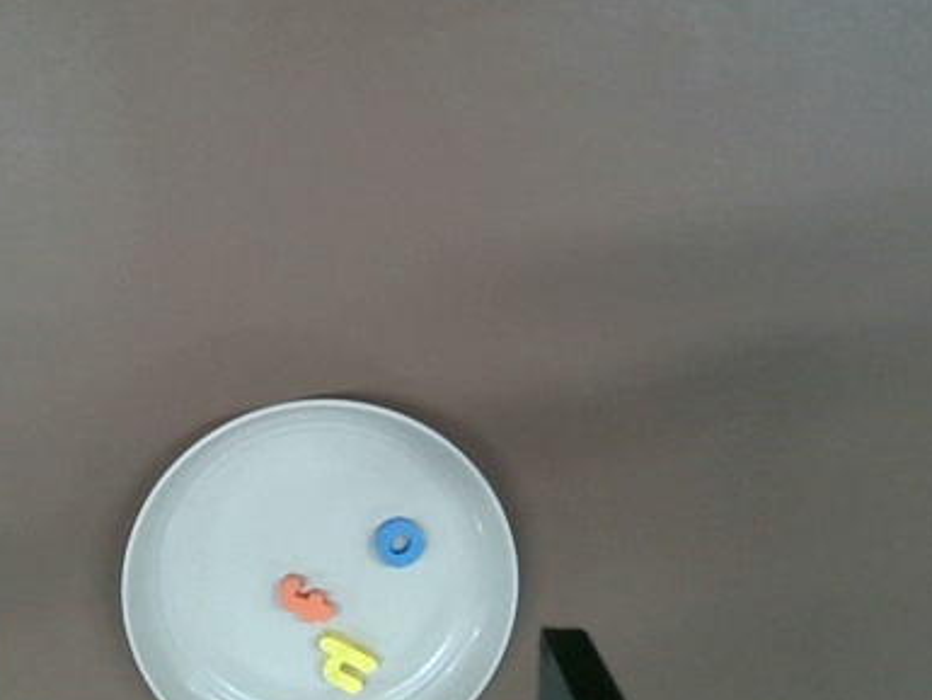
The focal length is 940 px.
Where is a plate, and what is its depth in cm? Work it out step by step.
Position in the image: (323, 580)
Edges: (122, 587), (516, 587)
Size in pixels = 516 - 122 = 394 px
Physical size ≈ 19.8 cm
Depth = focal length × physical size / size in pixels = 940 × 19.8 / 394 = 47.2 cm
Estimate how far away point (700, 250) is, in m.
0.475
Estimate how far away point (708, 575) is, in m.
0.500
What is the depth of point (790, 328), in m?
0.483
